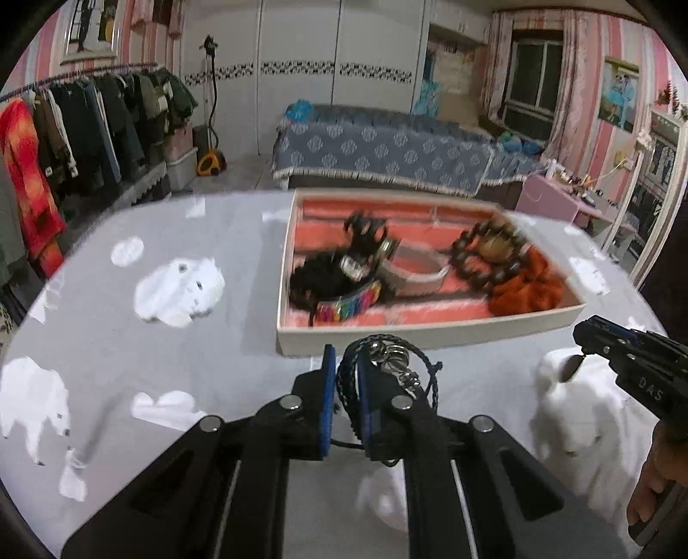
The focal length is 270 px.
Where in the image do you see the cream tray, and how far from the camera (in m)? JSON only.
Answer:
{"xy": [430, 333], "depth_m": 0.190}

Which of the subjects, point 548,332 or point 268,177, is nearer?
point 548,332

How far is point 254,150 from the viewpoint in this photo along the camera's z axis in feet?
9.522

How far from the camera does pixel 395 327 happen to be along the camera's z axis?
18.2cm

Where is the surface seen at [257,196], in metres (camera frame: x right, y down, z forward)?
(-0.140, -0.139, 0.395)

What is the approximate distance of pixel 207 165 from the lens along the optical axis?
247.0 cm

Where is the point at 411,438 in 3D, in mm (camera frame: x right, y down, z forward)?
(18, 42, 61)

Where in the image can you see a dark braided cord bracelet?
[389,363]

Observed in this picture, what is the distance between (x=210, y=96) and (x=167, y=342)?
3.413m

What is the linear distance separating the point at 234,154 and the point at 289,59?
1.391 m

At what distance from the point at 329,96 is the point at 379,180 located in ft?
6.827

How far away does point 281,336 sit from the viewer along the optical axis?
0.577ft

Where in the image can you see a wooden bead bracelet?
[490, 254]

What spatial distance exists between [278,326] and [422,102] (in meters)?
3.593

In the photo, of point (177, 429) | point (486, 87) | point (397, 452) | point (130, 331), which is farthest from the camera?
point (486, 87)

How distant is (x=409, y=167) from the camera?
4.487 feet

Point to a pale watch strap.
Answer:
(417,271)

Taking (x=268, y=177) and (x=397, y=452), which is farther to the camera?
(x=268, y=177)

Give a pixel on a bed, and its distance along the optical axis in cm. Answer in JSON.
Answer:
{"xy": [387, 151], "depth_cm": 129.6}

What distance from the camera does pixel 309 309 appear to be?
219mm

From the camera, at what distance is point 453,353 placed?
204mm

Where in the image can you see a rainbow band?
(348,303)

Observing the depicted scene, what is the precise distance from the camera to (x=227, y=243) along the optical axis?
0.964 feet
